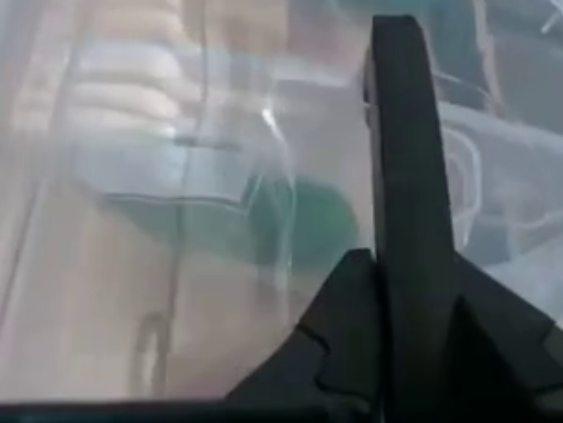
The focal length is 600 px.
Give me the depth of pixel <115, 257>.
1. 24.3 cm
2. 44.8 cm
1

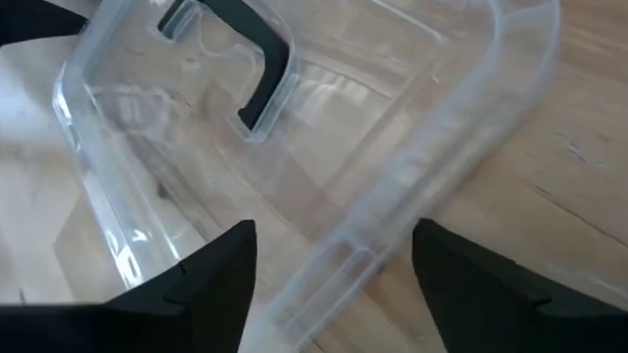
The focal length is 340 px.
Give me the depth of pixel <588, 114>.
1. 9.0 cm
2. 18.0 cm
1

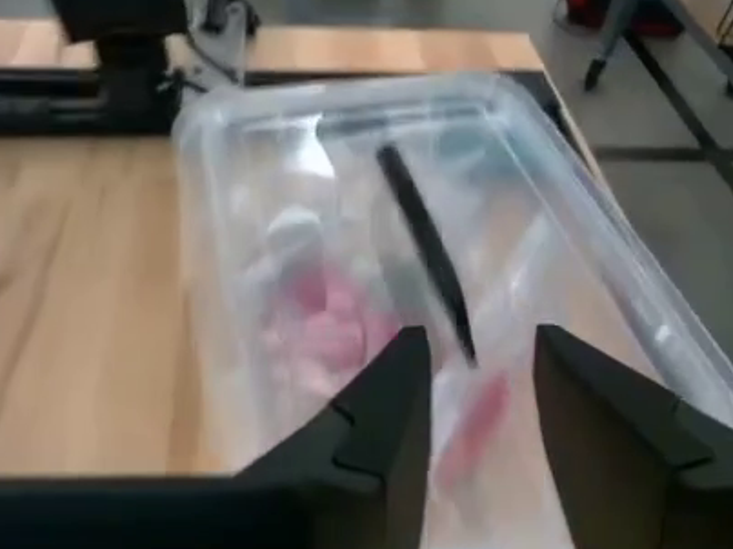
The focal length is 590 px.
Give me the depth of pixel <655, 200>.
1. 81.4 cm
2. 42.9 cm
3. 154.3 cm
3

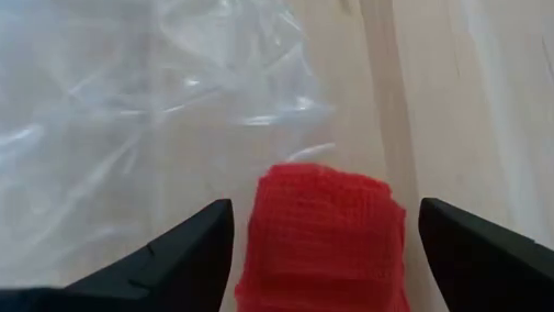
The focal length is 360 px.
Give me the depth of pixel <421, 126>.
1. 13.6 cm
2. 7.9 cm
1

